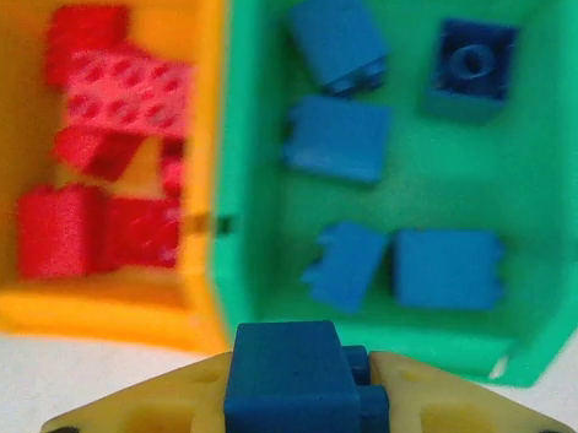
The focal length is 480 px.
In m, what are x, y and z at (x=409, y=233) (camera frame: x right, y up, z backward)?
(0.048, -0.007, -0.191)

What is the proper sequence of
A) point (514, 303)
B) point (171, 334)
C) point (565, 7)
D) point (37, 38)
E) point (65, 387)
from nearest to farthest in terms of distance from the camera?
point (565, 7), point (514, 303), point (171, 334), point (37, 38), point (65, 387)

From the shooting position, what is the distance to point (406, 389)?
76 millimetres

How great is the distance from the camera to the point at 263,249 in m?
0.19

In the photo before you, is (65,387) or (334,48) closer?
(334,48)

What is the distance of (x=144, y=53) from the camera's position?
201 millimetres

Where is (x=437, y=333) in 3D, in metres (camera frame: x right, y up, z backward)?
(0.056, -0.044, -0.180)

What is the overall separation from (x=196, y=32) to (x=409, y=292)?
16.5 cm

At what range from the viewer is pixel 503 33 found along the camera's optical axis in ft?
0.59

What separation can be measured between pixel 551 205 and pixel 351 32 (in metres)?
0.10

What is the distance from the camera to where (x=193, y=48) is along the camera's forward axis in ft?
0.80

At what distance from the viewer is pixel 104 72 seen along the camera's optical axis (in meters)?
0.20

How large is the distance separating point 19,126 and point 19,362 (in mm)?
124

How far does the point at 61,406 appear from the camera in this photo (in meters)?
0.25

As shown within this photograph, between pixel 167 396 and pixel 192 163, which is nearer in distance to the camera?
pixel 167 396

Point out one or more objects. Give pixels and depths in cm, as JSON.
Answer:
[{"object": "dark blue lego", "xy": [291, 401], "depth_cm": 6.8}]

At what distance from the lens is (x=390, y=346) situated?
0.608ft

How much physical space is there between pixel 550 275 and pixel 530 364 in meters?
0.04
